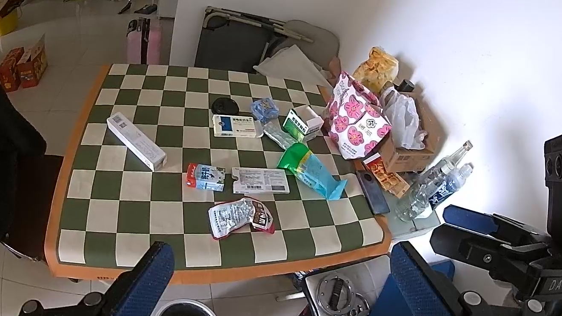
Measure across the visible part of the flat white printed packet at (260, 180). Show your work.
Physical span ≈ 13.0 cm
Opposite edges: (235, 180), (287, 180)
Apparent span = 287 - 235 = 52 px
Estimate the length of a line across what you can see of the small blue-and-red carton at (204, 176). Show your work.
Physical span ≈ 8.5 cm
Opposite edges: (186, 174), (224, 180)
Apparent span = √((224 - 186)² + (180 - 174)²) = 38 px
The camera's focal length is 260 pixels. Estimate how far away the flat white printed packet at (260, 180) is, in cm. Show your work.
Depth = focal length × physical span / apparent span = 260 × 13.0 / 52 = 65.0 cm
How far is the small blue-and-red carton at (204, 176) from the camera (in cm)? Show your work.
Depth = focal length × physical span / apparent span = 260 × 8.5 / 38 = 58.2 cm
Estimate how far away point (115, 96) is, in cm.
63.0
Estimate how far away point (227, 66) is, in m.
1.39
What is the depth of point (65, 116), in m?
1.25
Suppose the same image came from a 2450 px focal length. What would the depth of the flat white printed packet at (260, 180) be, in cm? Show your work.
Depth = focal length × physical span / apparent span = 2450 × 13.0 / 52 = 612.5 cm
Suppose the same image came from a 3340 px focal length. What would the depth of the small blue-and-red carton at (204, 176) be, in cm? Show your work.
Depth = focal length × physical span / apparent span = 3340 × 8.5 / 38 = 747.1 cm
